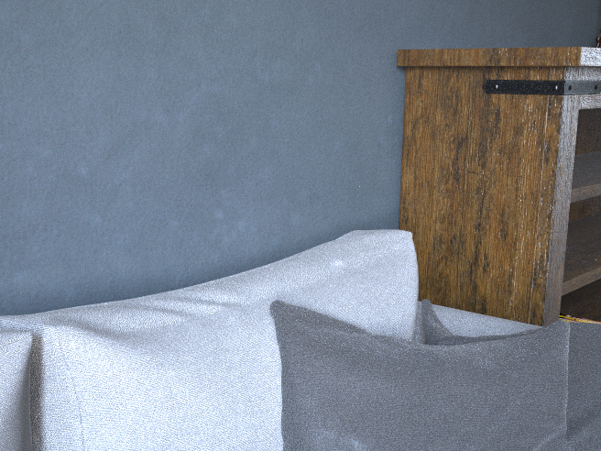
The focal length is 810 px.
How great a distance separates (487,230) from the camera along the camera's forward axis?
1.96 meters

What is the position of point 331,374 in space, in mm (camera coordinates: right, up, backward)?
(45, -220, -1198)

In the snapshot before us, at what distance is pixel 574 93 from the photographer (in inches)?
72.2

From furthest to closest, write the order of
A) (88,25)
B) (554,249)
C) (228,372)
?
(554,249), (88,25), (228,372)

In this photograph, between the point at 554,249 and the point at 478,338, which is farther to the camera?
the point at 554,249

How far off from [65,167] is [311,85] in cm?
66

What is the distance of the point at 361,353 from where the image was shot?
1.23 m

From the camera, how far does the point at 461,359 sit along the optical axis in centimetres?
125

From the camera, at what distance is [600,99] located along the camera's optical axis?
6.41 feet

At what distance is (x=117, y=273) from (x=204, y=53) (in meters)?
0.45

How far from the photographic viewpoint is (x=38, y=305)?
4.42 feet

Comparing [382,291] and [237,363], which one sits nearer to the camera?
[237,363]

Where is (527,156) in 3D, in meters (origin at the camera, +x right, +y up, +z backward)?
(0.51, 0.15, -1.87)

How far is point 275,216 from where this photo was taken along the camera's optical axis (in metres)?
1.78

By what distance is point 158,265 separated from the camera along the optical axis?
1.54 meters

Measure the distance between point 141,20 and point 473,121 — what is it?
33.9 inches

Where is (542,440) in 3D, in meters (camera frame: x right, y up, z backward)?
(0.36, -0.32, -1.21)

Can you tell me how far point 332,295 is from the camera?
1.43m

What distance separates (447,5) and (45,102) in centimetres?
124

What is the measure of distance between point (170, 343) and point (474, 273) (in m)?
1.04

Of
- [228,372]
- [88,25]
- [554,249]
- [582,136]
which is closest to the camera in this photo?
[228,372]

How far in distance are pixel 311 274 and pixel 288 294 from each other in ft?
0.33

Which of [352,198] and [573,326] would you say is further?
[352,198]
